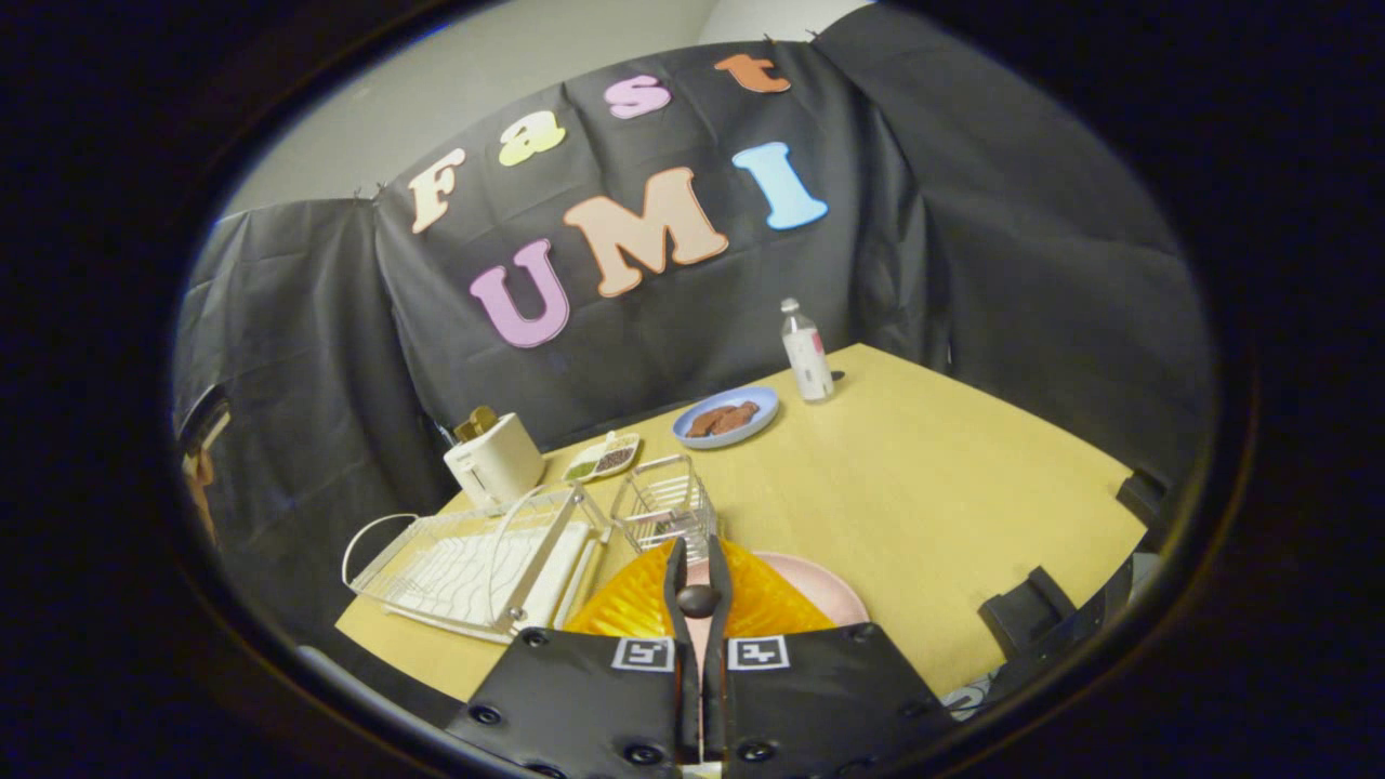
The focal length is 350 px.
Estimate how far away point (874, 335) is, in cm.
87.8
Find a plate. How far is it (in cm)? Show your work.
Location: (762, 396)
Endpoints: (676, 437), (778, 399)
Size in the image = sqrt((778 - 676)**2 + (437 - 399)**2) = 109 px
Actual size ~ 20.8 cm
Distance from the camera = focal length * actual size / size in the image = 350 * 20.8 / 109 = 66.8 cm
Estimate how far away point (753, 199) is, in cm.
79.5
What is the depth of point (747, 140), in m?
0.73
